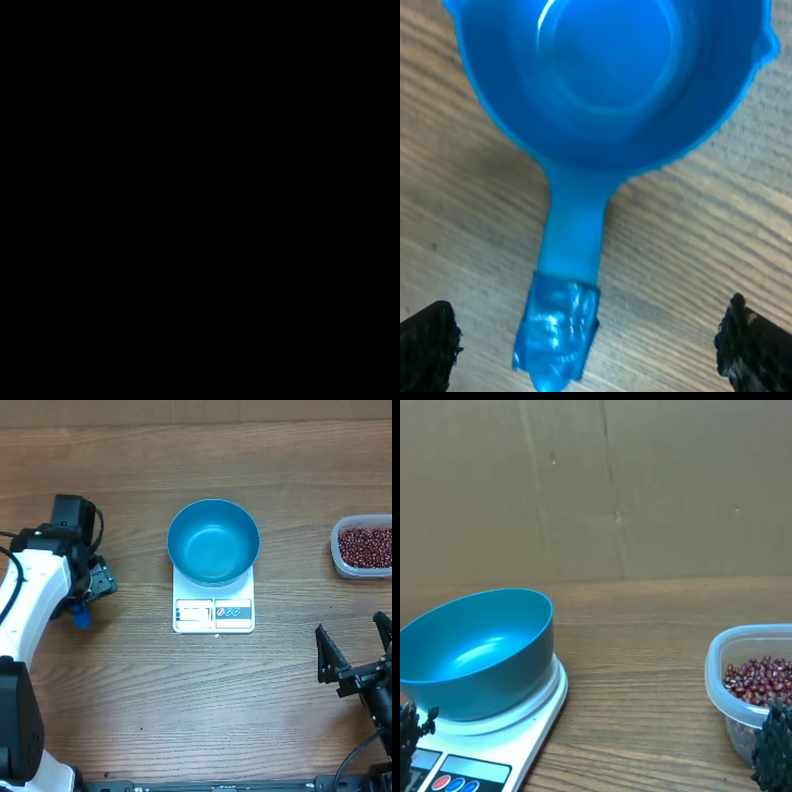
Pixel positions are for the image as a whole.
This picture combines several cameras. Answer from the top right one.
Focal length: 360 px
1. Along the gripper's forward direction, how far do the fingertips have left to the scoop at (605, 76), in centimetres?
Looks like 8.1cm.
